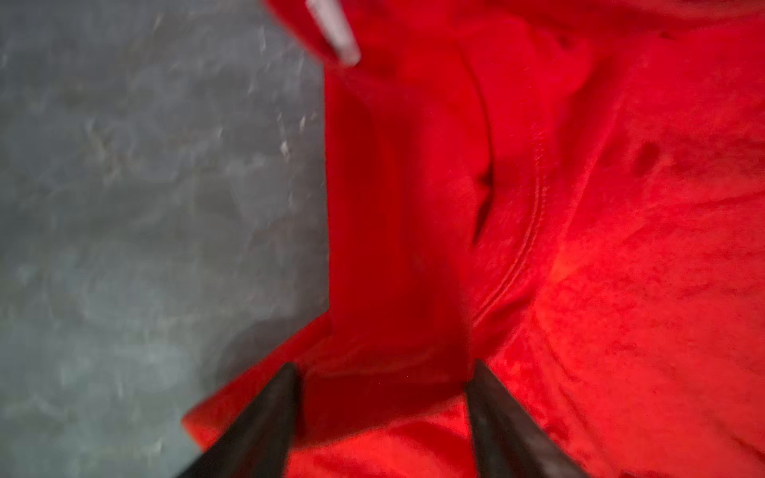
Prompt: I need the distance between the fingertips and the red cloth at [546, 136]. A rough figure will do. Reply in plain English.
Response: From the fingertips, the distance to the red cloth comes to 11 cm.

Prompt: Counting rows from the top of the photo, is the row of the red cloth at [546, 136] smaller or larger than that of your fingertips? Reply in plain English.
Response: The row number is smaller for the red cloth at [546, 136].

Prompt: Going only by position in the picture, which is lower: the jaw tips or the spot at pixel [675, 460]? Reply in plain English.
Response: The spot at pixel [675, 460] is lower in the picture.

